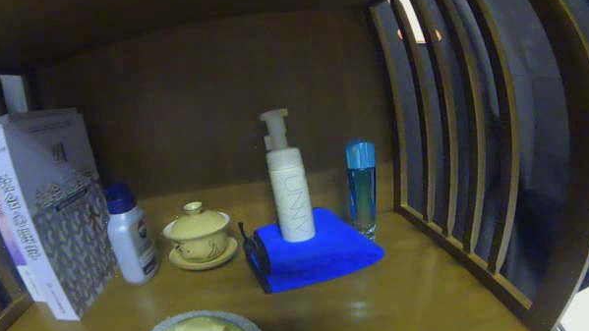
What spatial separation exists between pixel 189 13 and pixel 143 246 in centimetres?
31.9

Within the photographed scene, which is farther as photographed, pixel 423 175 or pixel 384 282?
pixel 423 175

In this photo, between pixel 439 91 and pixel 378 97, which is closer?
pixel 439 91

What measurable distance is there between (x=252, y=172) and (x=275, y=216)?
0.08 meters

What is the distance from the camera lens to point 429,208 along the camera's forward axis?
0.37 m

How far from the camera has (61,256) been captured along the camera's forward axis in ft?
0.75

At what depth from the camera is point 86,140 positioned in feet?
1.08

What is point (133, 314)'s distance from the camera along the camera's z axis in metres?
0.24

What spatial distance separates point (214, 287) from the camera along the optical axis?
29.1cm

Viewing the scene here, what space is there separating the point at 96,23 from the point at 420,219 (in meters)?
0.46

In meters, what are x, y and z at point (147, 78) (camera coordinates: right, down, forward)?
(-0.179, -0.139, 0.377)

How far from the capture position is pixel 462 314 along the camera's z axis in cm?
21.8

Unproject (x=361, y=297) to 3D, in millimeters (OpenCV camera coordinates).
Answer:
(67, 128, 262)

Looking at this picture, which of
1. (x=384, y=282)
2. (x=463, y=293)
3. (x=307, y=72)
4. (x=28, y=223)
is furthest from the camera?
(x=307, y=72)

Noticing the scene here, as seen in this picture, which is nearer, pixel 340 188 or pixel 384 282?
pixel 384 282

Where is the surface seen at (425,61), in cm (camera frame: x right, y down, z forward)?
(15.5, -13.7, 32.4)

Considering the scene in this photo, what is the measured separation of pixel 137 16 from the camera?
30.0 cm

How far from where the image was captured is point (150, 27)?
35.1cm

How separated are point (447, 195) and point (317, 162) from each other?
185mm

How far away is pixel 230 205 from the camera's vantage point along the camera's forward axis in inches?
16.77

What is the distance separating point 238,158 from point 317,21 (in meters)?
0.25

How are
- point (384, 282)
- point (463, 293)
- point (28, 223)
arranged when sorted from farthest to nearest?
point (384, 282)
point (463, 293)
point (28, 223)

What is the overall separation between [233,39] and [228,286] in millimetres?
342
